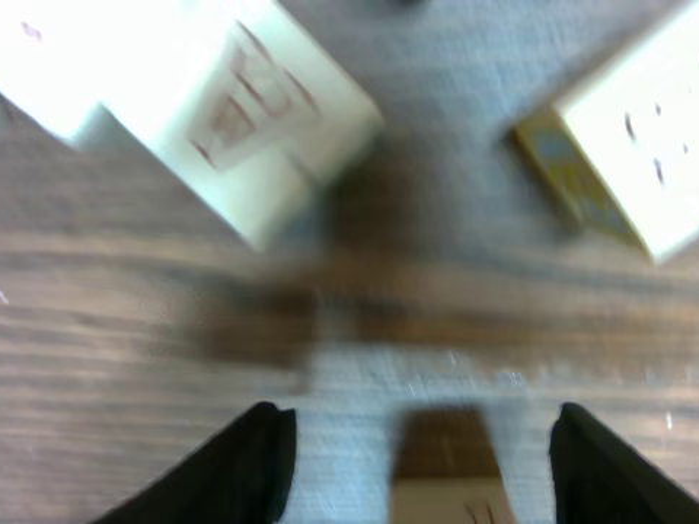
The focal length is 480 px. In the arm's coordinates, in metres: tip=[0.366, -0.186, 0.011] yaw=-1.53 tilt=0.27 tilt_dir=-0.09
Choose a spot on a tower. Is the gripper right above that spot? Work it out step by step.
Tower: pixel (444, 469)
Where the gripper would land: (399, 391)
Gap right in the image: about 0.012 m
Gap up in the image: about -0.021 m
Image right, in the arm's axes = (cos(yaw), sin(yaw)) = (cos(-1.53), sin(-1.53)) = (0.041, -0.999)
Image up, in the arm's axes = (-sin(yaw), cos(yaw)) = (0.999, 0.041)
Move = gap right * image right + gap up * image up = 0.012 * (0.041, -0.999) + (-0.021) * (0.999, 0.041) = (-0.020, -0.013) m
New position = tip + move = (0.366, -0.186) + (-0.020, -0.013) = (0.346, -0.199) m
Distance to move = sqrt((-0.020)^2 + (-0.013)^2) = 0.024 m
Lined up (within 0.02 m)? 0.024 >= 0.02, so no
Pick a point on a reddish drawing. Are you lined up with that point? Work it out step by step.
Reddish drawing: pixel (252, 108)
Where the gripper would land: (399, 391)
Gap right in the image: about -0.023 m
Gap up in the image: about 0.061 m
Image right, in the arm's axes = (cos(yaw), sin(yaw)) = (cos(-1.53), sin(-1.53)) = (0.041, -0.999)
Image up, in the arm's axes = (-sin(yaw), cos(yaw)) = (0.999, 0.041)
Move = gap right * image right + gap up * image up = -0.023 * (0.041, -0.999) + 0.061 * (0.999, 0.041) = (0.060, 0.025) m
New position = tip + move = (0.366, -0.186) + (0.060, 0.025) = (0.426, -0.161) m
Distance to move = sqrt(0.060^2 + 0.025^2) = 0.065 m
Lined up (within 0.02 m)? 0.065 >= 0.02, so no
